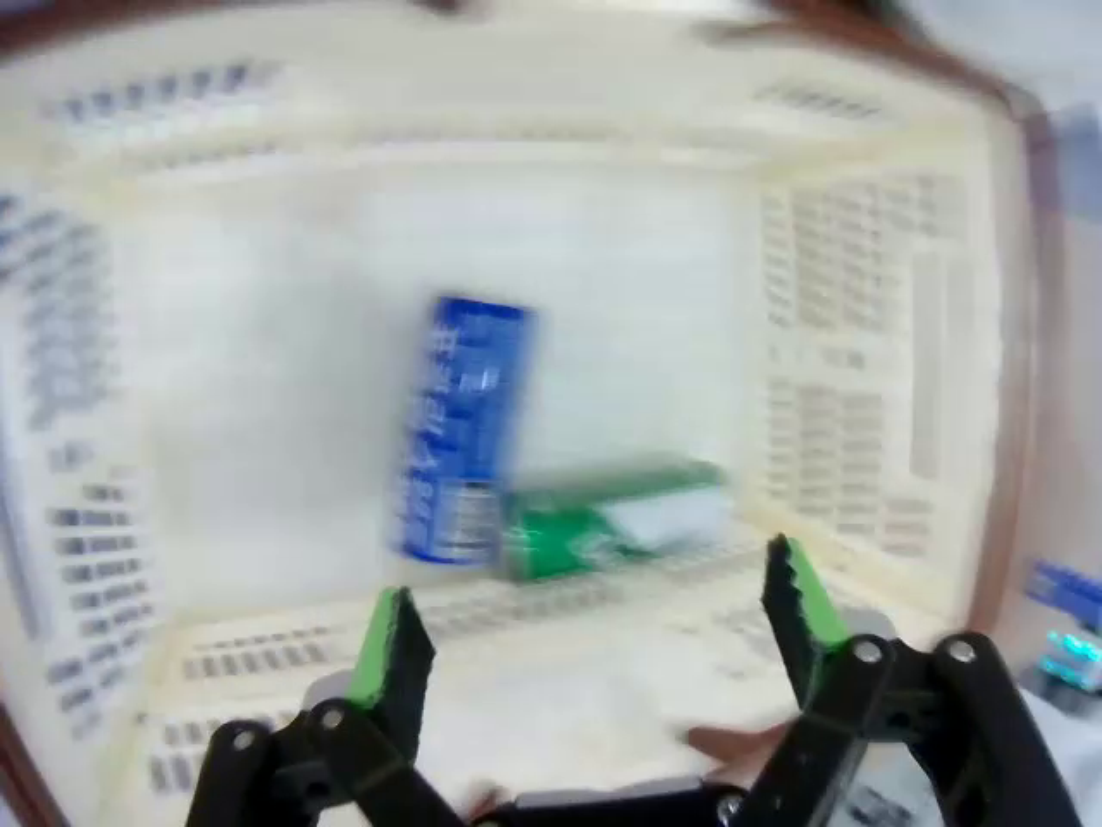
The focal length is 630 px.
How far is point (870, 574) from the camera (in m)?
0.295
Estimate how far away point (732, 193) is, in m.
0.367
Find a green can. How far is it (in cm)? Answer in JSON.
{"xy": [612, 514], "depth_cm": 32.6}
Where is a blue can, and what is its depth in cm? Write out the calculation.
Position in the image: (462, 431)
Endpoints: (442, 564), (482, 302)
Size in the image = √((482 - 442)² + (564 - 302)²) = 265 px
Real size ≈ 12.7 cm
Distance from the camera = focal length · real size / size in the image = 630 · 12.7 / 265 = 30.2 cm
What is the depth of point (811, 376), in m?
0.335
